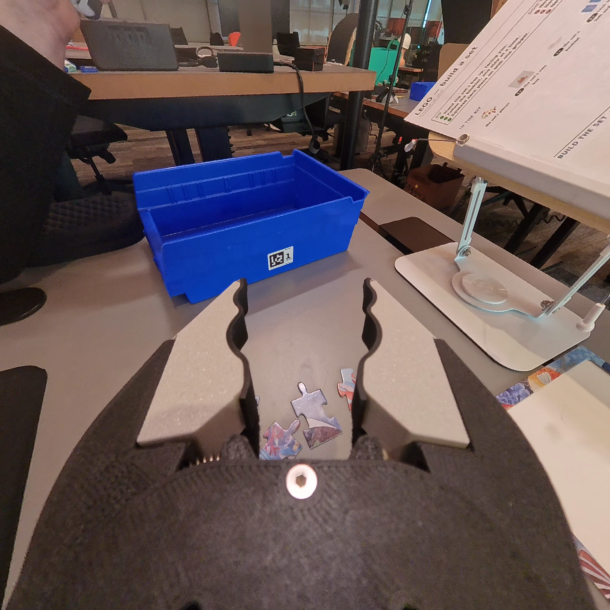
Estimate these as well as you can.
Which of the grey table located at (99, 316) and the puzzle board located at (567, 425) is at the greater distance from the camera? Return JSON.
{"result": "grey table"}
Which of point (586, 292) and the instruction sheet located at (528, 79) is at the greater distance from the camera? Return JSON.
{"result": "point (586, 292)"}
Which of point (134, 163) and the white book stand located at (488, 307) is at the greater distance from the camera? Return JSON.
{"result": "point (134, 163)"}
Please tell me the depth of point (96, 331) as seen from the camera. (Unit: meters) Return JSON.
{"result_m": 0.308}
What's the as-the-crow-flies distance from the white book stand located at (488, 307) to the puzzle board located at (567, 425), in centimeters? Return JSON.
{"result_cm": 15.1}
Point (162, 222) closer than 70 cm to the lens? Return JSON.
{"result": true}
